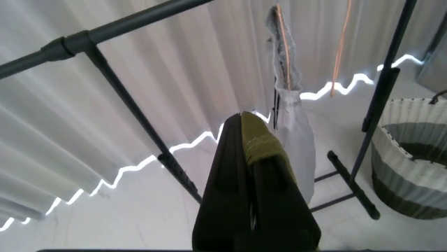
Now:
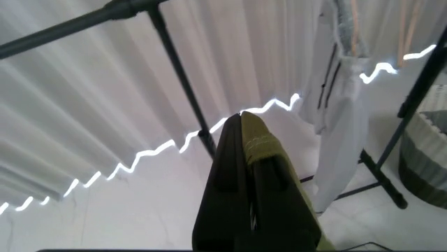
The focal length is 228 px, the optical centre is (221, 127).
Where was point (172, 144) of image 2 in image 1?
[154, 159]
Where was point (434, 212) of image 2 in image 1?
[405, 222]
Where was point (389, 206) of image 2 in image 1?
[363, 217]
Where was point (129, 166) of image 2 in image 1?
[111, 183]
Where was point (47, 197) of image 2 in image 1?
[28, 217]
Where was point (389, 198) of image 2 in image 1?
[363, 209]
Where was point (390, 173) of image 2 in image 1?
[364, 185]
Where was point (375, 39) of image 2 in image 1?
[348, 52]
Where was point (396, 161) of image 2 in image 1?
[370, 172]
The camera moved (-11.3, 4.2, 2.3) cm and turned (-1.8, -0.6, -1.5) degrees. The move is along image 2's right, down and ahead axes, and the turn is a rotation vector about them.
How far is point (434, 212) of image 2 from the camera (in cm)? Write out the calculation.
In image 1: (405, 222)
Lens distortion: small
With the camera's turn undone = (405, 222) rotated by (1.8, 0.6, 1.5) degrees = (404, 219)
Disparity in x = 404 − 434 = -30 px
Pixels from centre = 404 − 221 = 183 px
Depth = (focal length × move right − pixels from centre × move ahead) / disparity = (228 × (-11.3) − 183 × 2.3) / (-30) = (-2576.4 − 420.9) / (-30) = -2997.3 / (-30) = 99.9 cm
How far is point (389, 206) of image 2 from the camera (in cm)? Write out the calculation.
In image 1: (363, 217)
Lens distortion: small
With the camera's turn undone = (363, 217) rotated by (1.8, 0.6, 1.5) degrees = (362, 213)
Disparity in x = 362 − 389 = -27 px
Pixels from centre = 362 − 221 = 141 px
Depth = (focal length × move right − pixels from centre × move ahead) / disparity = (228 × (-11.3) − 141 × 2.3) / (-27) = (-2576.4 − 324.3) / (-27) = -2900.7 / (-27) = 107.4 cm
